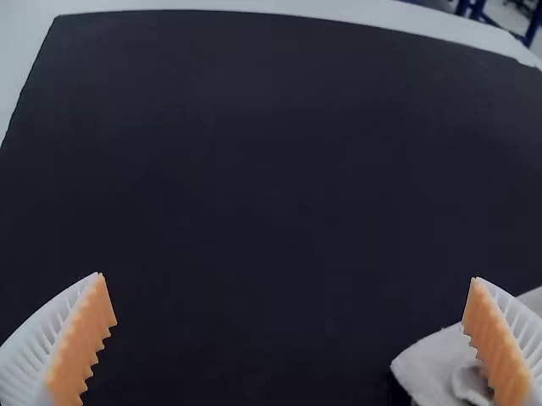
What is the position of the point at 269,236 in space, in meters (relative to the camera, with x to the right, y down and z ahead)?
(-0.017, 0.019, 0.360)

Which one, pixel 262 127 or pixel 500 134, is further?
pixel 500 134

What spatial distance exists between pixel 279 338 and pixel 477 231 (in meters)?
0.24

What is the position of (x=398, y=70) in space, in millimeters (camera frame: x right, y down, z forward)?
(159, -211, 656)

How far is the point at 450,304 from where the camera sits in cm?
35.0

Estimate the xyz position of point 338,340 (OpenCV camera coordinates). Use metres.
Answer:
(0.031, 0.088, 0.306)

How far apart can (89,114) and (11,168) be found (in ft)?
0.35

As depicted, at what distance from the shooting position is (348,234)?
381 mm

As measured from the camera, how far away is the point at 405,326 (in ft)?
1.07

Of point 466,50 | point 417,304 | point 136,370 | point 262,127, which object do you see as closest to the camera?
point 136,370

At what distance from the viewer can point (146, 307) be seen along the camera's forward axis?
0.951 feet

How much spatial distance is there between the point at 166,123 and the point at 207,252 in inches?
6.40

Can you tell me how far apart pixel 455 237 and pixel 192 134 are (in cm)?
26.4

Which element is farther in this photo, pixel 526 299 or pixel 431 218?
pixel 431 218

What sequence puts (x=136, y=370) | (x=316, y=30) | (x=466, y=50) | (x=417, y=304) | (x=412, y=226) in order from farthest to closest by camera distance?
1. (x=466, y=50)
2. (x=316, y=30)
3. (x=412, y=226)
4. (x=417, y=304)
5. (x=136, y=370)

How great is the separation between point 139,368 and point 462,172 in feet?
1.29

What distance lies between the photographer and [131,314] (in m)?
0.28

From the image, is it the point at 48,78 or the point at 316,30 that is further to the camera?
the point at 316,30

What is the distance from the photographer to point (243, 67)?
54.8 cm

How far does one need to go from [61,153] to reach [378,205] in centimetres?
29.3

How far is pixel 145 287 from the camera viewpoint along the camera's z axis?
30.1cm

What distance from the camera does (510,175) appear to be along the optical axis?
51.9 centimetres

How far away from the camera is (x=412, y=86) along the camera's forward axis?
0.62 m
